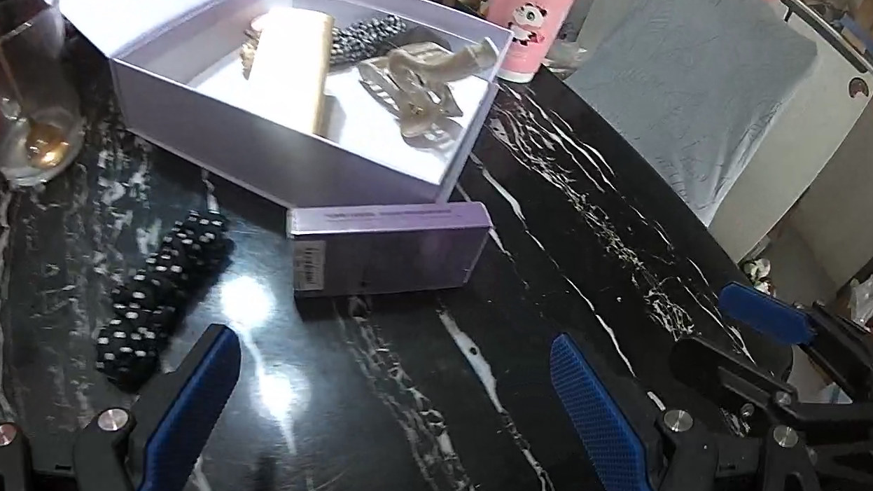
Sliding the box @ (296, 172) over to the purple carton @ (390, 253) would move it in the image in this vertical direction: down.
Going from the box @ (296, 172) to the worktop @ (394, 438) in camera left/right, up/down and forward/back terms: 0.05 m to the right, 0.12 m down and 0.05 m back.
